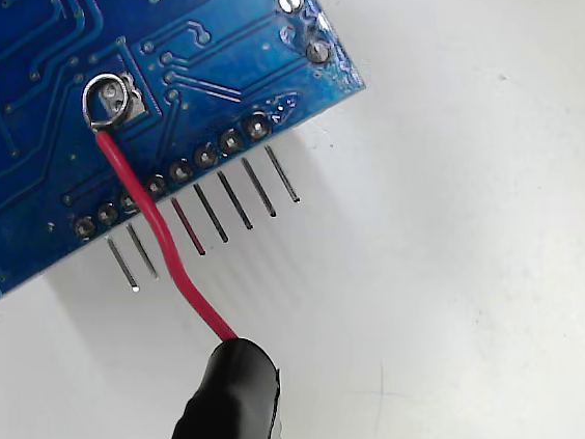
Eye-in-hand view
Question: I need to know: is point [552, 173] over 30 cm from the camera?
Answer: Nope

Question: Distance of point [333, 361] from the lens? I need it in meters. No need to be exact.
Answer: 0.22

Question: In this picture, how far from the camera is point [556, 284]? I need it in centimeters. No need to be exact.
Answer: 22

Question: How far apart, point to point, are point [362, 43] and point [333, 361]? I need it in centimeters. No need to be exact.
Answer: 10

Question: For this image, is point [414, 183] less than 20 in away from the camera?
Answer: Yep

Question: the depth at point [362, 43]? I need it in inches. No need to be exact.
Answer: 8

